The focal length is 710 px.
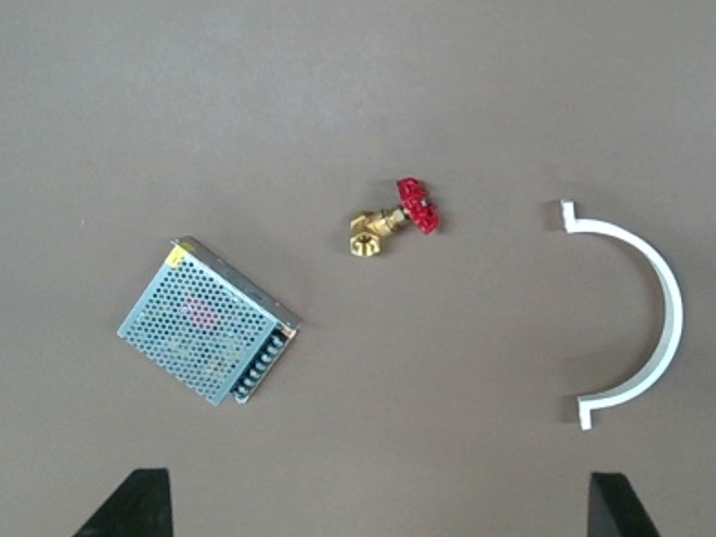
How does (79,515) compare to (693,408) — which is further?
(79,515)

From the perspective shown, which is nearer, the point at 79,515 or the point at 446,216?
the point at 446,216

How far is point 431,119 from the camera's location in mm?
602

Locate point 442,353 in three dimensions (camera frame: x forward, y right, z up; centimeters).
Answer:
(63.4, 7.7, -7.6)

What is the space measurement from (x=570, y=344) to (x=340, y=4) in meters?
0.356

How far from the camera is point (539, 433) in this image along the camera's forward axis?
63.2 centimetres

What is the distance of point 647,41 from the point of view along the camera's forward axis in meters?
0.562

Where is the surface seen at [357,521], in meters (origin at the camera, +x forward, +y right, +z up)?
(0.674, 0.000, -0.237)

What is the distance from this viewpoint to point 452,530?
0.660 meters

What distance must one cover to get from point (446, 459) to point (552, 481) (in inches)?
3.87

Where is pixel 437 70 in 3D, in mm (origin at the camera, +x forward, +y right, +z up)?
(594, 68, 169)

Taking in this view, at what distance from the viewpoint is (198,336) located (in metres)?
0.636

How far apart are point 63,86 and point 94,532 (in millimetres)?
602

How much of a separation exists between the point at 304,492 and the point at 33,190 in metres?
0.373

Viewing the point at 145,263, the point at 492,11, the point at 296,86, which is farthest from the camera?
the point at 145,263

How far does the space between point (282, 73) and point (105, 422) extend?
36.8cm

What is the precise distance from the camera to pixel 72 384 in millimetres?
697

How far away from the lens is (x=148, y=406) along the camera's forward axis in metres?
0.688

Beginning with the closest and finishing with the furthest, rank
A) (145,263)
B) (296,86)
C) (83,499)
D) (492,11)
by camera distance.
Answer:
1. (492,11)
2. (296,86)
3. (145,263)
4. (83,499)

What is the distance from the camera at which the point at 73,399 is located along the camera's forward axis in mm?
699

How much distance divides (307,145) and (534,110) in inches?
7.79

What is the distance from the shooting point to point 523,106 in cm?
58.7

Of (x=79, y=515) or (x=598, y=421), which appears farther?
(x=79, y=515)
